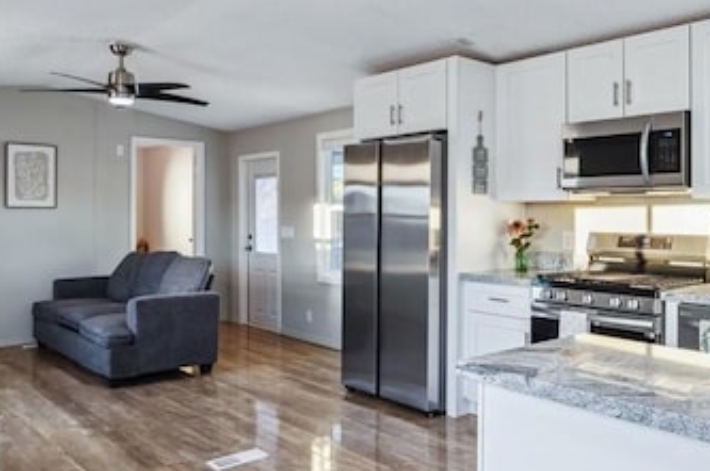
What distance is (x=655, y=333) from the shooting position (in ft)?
10.5

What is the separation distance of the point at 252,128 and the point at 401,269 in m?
3.93

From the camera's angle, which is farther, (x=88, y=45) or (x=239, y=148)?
(x=239, y=148)

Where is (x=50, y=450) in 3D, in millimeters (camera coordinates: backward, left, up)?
(-3882, 1592, -1129)

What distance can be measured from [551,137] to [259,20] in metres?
1.93

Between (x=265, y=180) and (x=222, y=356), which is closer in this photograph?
(x=222, y=356)

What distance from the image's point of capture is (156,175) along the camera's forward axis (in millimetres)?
9743

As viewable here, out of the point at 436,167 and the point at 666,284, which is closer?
the point at 666,284

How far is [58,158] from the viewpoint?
23.4 ft

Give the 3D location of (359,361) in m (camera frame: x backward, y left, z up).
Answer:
(-4.69, -0.05, -0.85)

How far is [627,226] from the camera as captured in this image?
3.97 meters

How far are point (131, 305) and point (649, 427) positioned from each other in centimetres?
460

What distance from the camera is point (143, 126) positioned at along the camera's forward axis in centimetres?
756

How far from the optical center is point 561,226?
14.3ft

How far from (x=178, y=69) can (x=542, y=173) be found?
10.2 feet

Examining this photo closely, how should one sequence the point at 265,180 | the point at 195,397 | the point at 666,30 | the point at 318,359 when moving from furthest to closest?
1. the point at 265,180
2. the point at 318,359
3. the point at 195,397
4. the point at 666,30

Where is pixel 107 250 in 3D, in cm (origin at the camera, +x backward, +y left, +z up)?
(-743, 255, -13)

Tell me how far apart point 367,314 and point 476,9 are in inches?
83.5

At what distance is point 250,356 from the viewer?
6169mm

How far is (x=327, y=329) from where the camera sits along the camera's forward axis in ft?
21.5

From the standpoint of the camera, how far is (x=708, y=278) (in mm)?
3547

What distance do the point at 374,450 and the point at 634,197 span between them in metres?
2.10

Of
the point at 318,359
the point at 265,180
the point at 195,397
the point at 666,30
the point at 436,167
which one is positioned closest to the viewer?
the point at 666,30
